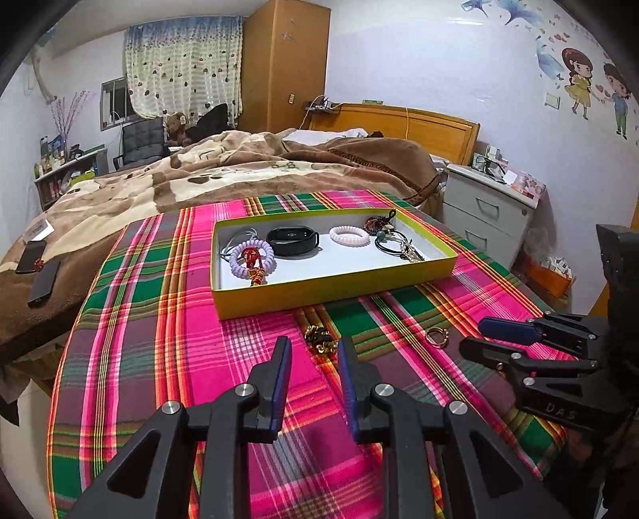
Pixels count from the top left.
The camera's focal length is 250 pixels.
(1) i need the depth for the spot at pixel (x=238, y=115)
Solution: 209.7 centimetres
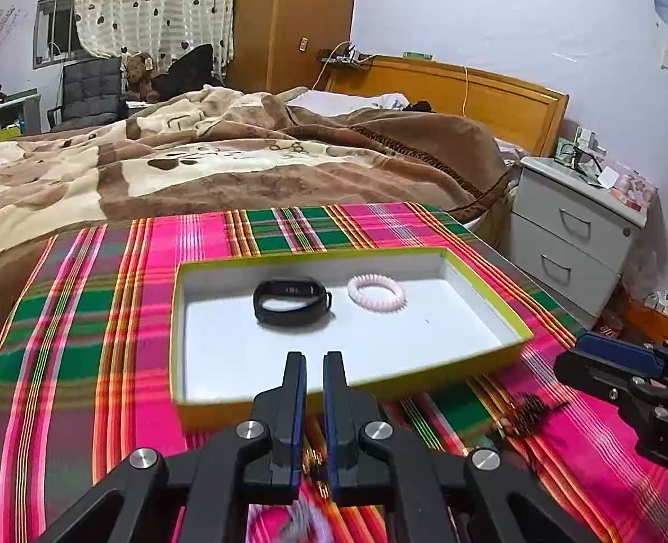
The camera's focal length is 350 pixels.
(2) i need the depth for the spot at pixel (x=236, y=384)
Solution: 22.7 centimetres
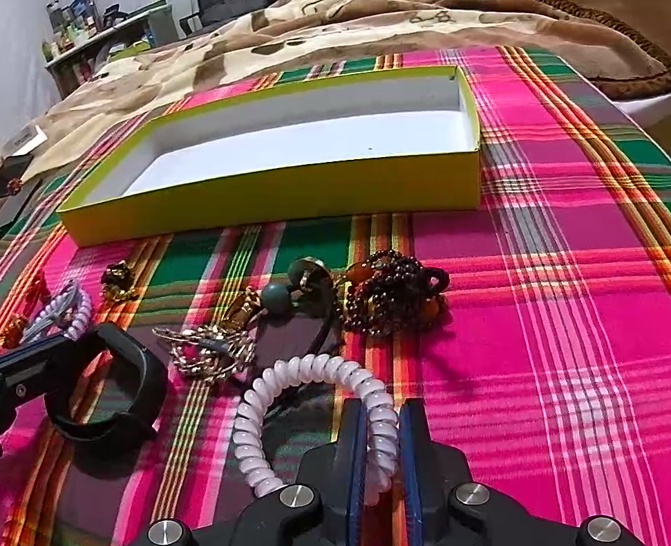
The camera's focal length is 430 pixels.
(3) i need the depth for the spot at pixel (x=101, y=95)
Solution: 98.5 centimetres
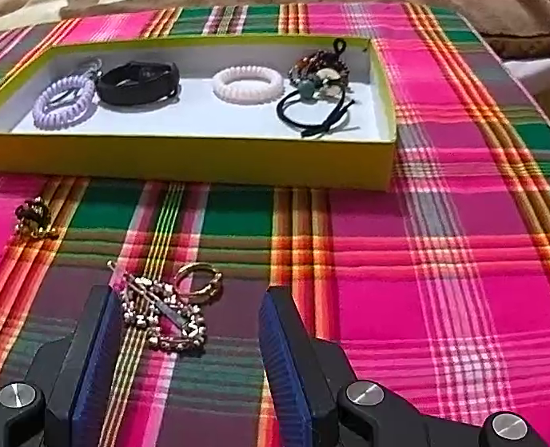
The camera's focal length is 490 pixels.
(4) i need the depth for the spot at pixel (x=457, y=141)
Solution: 31.3 centimetres
